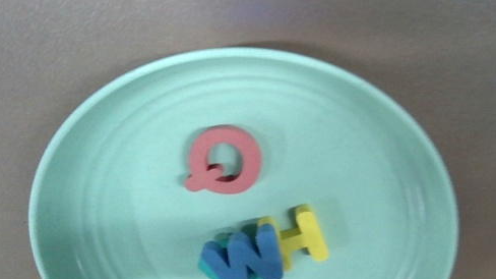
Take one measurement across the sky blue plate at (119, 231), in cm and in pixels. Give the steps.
True span ≈ 19.1 cm
Edge pixels: (31, 222), (456, 222)
Apparent span = 456 - 31 = 425 px
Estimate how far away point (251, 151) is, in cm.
18.3
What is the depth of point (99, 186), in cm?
18.7
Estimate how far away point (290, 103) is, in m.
0.176
